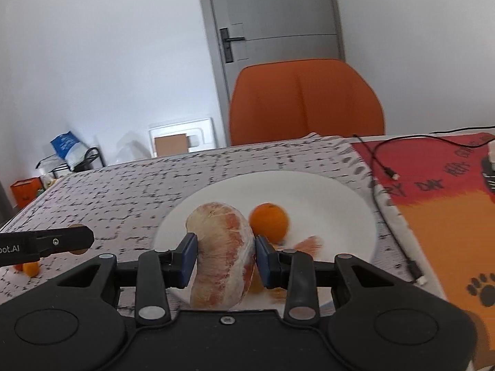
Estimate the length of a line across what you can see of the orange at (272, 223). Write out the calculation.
Real size ≈ 3.9 cm
Opposite edges: (250, 213), (287, 230)
Size in pixels = √((287 − 250)² + (230 − 213)²) = 41 px
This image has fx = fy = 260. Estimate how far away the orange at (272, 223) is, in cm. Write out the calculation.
Distance = focal length × real size ÷ size in pixels = 260 × 3.9 ÷ 41 = 24.7 cm
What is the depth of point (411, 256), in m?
0.18
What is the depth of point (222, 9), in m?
1.38
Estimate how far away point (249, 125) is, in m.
0.69
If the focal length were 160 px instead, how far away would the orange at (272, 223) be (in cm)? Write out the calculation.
Distance = focal length × real size ÷ size in pixels = 160 × 3.9 ÷ 41 = 15.2 cm
